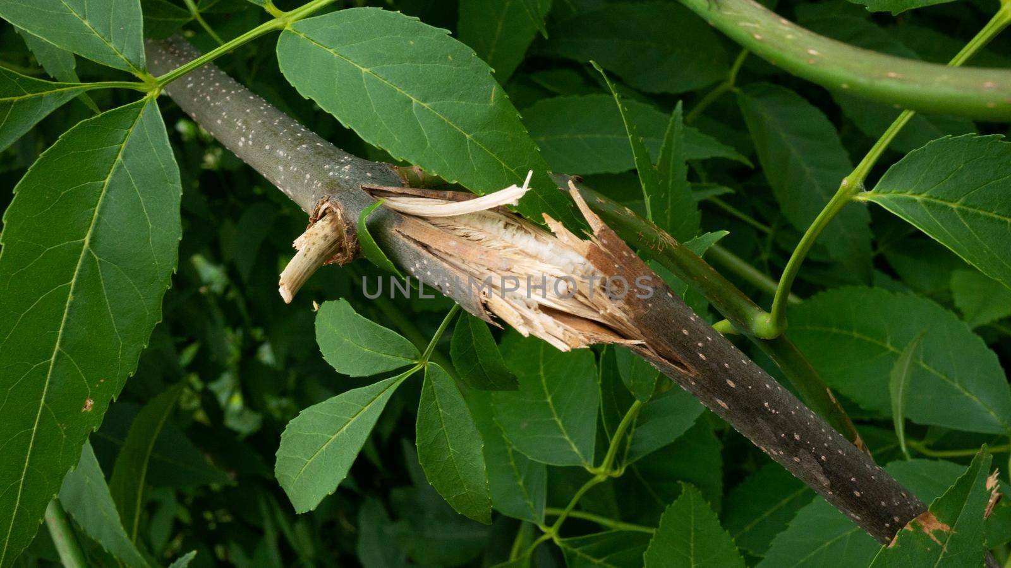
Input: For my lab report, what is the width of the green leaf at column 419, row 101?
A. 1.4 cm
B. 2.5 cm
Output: B. 2.5 cm
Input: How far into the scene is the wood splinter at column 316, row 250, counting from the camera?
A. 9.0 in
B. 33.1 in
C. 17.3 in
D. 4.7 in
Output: A. 9.0 in
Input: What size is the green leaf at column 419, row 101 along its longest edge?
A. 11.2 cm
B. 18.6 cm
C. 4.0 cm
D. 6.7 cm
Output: D. 6.7 cm
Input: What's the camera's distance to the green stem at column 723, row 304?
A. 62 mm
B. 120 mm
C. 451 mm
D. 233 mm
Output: D. 233 mm
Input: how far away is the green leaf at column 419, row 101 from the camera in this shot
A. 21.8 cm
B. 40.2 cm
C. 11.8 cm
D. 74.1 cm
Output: A. 21.8 cm
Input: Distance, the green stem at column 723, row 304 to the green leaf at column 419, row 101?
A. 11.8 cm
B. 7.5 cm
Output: B. 7.5 cm
